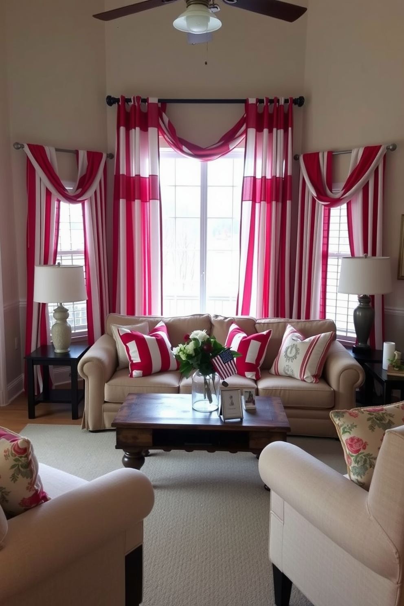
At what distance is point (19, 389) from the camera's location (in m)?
4.73

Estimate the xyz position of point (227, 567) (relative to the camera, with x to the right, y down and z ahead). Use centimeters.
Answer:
(12, 129, 237)

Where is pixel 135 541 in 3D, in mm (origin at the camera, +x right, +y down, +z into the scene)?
(-260, 928, 1896)

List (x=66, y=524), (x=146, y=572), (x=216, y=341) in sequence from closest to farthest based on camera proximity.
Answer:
(x=66, y=524) → (x=146, y=572) → (x=216, y=341)

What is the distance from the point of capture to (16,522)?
1.56 m

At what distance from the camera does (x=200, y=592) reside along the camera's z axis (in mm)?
2205

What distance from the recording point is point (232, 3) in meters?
2.59

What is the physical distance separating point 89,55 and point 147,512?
4379mm

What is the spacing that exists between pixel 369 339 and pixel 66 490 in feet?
11.1

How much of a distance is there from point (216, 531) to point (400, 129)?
12.0 feet

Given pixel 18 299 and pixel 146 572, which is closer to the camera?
pixel 146 572

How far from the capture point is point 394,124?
4.34 m

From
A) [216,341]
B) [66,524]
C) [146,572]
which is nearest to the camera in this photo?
[66,524]

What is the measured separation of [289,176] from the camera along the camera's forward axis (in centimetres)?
480

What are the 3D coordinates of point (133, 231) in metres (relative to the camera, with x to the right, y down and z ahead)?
(-0.69, -0.72, 4.89)

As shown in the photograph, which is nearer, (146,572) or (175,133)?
(146,572)

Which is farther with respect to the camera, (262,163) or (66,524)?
(262,163)

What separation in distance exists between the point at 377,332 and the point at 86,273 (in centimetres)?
287

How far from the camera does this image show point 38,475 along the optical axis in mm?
1753

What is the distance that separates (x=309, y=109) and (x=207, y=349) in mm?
3068

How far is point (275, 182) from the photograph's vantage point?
15.7ft

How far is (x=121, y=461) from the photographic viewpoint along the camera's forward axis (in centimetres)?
335

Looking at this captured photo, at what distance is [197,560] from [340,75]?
428 centimetres
